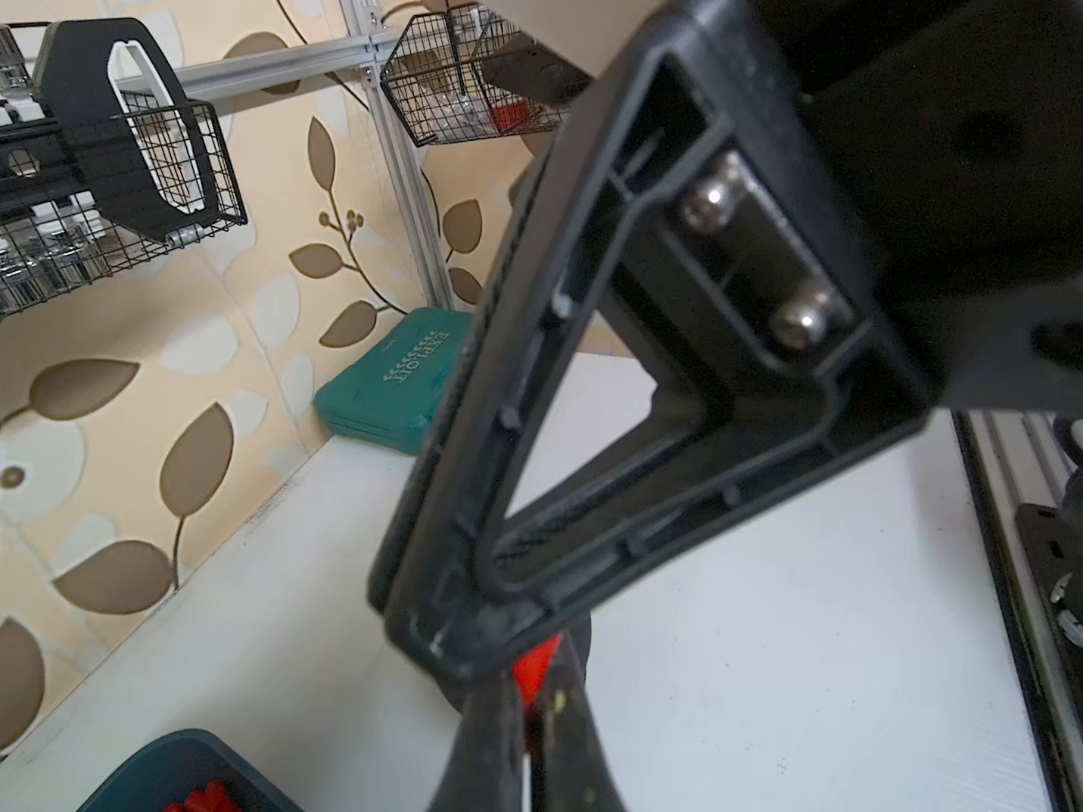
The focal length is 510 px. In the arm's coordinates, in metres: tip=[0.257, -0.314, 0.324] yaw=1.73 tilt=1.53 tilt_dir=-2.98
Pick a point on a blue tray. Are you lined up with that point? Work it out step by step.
Blue tray: at (178, 763)
Spot straight below the gripper: (529, 642)
Error right in the picture ≈ -0.294 m
Error up in the picture ≈ 0.118 m, after correcting for the viewing angle (in raw pixels, the point is below the landing spot)
Picture right, in the arm's axes = (cos(yaw), sin(yaw)) = (cos(1.73), sin(1.73)) = (-0.159, 0.987)
Picture up, in the arm's axes = (-sin(yaw), cos(yaw)) = (-0.987, -0.159)
Move = error right · picture right + error up · picture up = -0.294 · (-0.159, 0.987) + 0.118 · (-0.987, -0.159) = (-0.070, -0.309) m
Target = tip + move = (0.257, -0.314) + (-0.070, -0.309) = (0.187, -0.623) m
Distance to move = √((-0.070)² + (-0.309)²) = 0.317 m
Lined up (within 0.02 m)? 0.317 ≥ 0.02, so no
